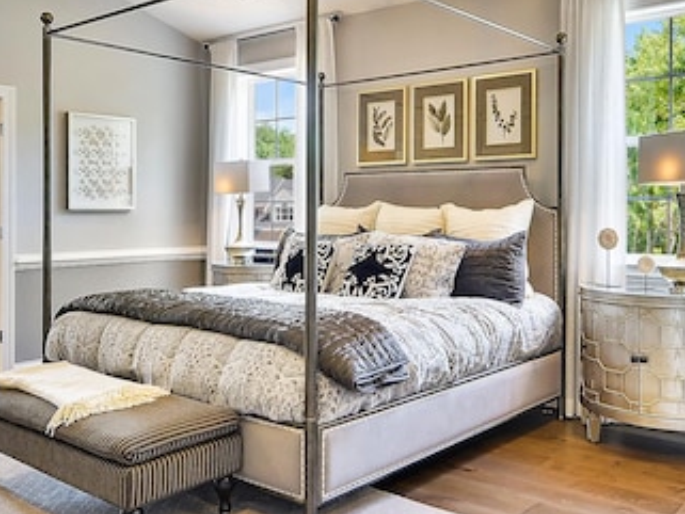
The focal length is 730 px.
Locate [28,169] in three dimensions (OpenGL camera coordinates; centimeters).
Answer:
(-234, 66, -565)

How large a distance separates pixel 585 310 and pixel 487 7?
2164 millimetres

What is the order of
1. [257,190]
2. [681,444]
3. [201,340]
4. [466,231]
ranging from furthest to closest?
[257,190], [466,231], [681,444], [201,340]

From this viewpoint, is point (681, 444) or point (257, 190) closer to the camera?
point (681, 444)

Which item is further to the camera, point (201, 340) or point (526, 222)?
point (526, 222)

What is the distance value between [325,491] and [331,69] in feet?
12.2

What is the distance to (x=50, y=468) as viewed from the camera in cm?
290

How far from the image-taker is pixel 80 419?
2825mm

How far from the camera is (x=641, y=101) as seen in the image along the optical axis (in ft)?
13.9

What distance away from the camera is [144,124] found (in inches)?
251

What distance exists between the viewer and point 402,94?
5.32m

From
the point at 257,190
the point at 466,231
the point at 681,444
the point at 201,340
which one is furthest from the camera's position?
the point at 257,190

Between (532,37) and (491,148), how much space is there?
0.76m

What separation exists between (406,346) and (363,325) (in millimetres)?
246

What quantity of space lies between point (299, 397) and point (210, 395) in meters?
0.47

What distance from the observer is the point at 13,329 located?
562cm

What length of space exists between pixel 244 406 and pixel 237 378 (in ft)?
0.37

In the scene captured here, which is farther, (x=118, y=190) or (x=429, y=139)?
(x=118, y=190)

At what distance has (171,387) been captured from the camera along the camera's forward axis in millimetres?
3222

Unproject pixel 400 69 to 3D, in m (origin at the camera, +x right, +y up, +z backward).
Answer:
(0.43, 1.37, -5.30)

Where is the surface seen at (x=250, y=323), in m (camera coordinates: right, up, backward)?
(-0.37, -0.27, -3.07)

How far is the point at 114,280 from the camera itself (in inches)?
245

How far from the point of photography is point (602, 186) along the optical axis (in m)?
4.19
